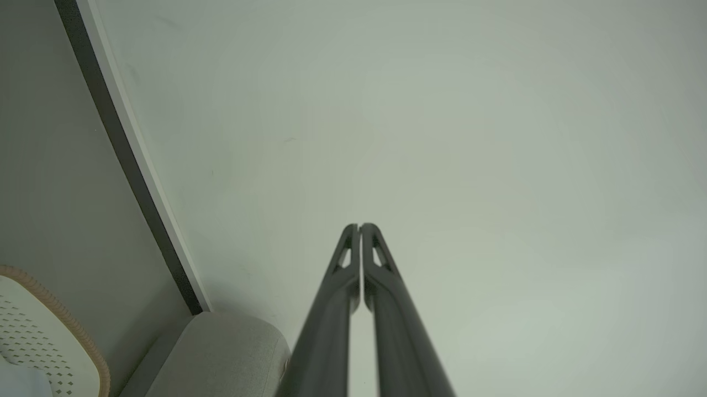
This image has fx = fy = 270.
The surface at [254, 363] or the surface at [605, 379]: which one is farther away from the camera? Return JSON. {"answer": "surface at [605, 379]"}
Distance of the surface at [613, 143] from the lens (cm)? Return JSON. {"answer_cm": 53}
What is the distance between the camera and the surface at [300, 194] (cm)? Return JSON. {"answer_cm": 61}
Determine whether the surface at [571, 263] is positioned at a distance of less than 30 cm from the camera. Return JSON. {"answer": false}
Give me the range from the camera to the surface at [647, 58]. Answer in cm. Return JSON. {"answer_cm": 45}
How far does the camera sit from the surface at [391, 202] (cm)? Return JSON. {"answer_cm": 62}
